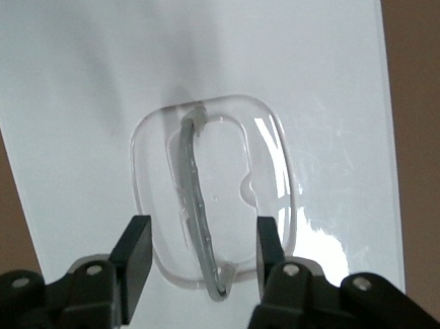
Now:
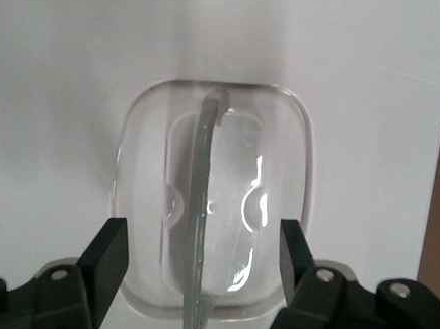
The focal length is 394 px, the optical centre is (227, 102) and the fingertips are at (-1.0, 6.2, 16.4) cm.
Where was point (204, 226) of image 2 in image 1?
[205, 216]
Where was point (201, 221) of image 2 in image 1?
[201, 213]
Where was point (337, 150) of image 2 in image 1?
[303, 132]
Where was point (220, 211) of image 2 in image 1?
[221, 198]
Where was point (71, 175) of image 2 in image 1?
[102, 192]
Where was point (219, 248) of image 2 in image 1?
[228, 227]
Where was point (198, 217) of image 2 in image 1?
[198, 210]
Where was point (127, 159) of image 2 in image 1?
[140, 172]
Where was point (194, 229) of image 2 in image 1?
[196, 221]
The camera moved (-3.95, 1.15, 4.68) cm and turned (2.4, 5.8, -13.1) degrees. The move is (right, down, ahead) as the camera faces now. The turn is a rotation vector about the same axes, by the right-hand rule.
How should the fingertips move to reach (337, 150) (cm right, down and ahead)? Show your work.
Match in image 1: (303, 132)
Lens distortion: small
Corrected for the turn = (303, 132) rotated by (-2.4, -5.8, 13.1) degrees = (252, 160)
Parallax in x = 252 − 337 = -85 px
Pixels from centre = 252 − 227 = 25 px
Depth = (focal length × move right − pixels from centre × move ahead) ÷ parallax = (394 × (-3.95) − 25 × 4.68) ÷ (-85) = (-1556.3 − 117) ÷ (-85) = -1673.3 ÷ (-85) = 19.7 cm
Right of the camera = (x − centre x) × depth ÷ focal length = (337 − 227) × 19.7 ÷ 394 = 5.5 cm
Down from the camera = (y − centre y) × depth ÷ focal length = (150 − 102) × 19.7 ÷ 394 = 2.4 cm
Offset = (right, down, depth) − fingertips = (5.5, 2.4, 19.7) − (-1.0, 6.2, 16.4) = (6.5, -3.8, 3.3) cm
Between the fingers? no
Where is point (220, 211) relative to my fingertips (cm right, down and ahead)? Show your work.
Match in image 1: (221, 198)
Lens distortion: small
Corrected for the turn = (221, 198) rotated by (-2.4, -5.8, 13.1) degrees = (157, 208)
Parallax in x = 157 − 220 = -63 px
Pixels from centre = 157 − 227 = -70 px
Depth = (focal length × move right − pixels from centre × move ahead) ÷ parallax = (394 × (-3.95) − (-70) × 4.68) ÷ (-63) = (-1556.3 − (-327.6)) ÷ (-63) = -1228.7 ÷ (-63) = 19.5 cm
Right of the camera = (x − centre x) × depth ÷ focal length = (220 − 227) × 19.5 ÷ 394 = -0.3 cm
Down from the camera = (y − centre y) × depth ÷ focal length = (211 − 102) × 19.5 ÷ 394 = 5.4 cm
Offset = (right, down, depth) − fingertips = (-0.3, 5.4, 19.5) − (-1.0, 6.2, 16.4) = (0.7, -0.8, 3.1) cm
Between the fingers? no
